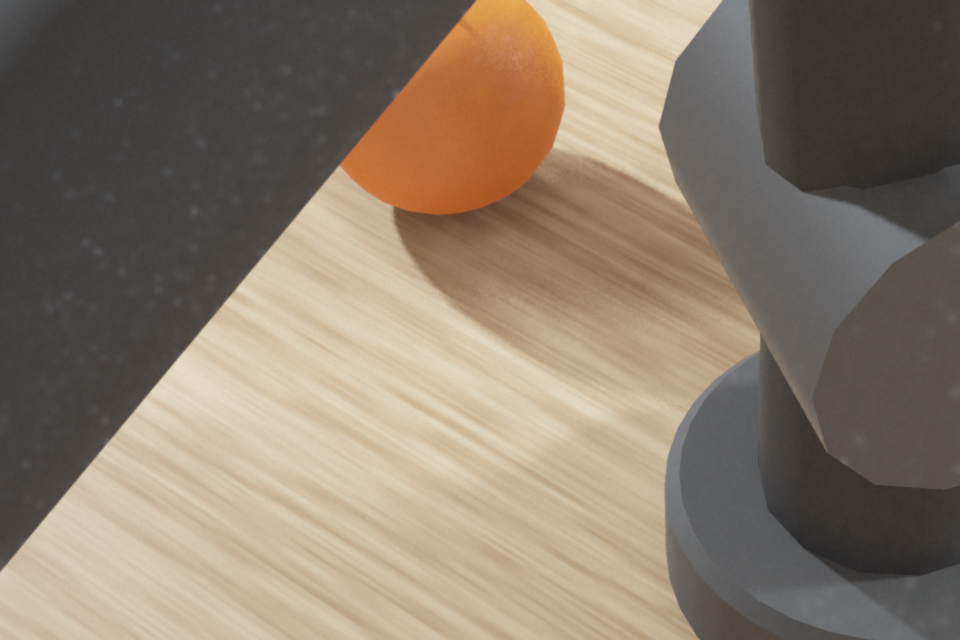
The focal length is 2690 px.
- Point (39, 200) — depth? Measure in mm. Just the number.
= 432
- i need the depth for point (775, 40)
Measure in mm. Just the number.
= 591
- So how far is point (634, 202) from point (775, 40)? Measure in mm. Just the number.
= 263
